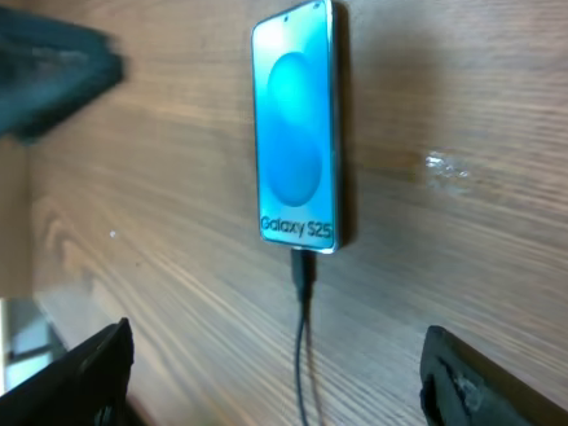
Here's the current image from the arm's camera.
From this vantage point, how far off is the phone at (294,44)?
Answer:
24.9 cm
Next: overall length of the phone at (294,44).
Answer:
14.3 cm
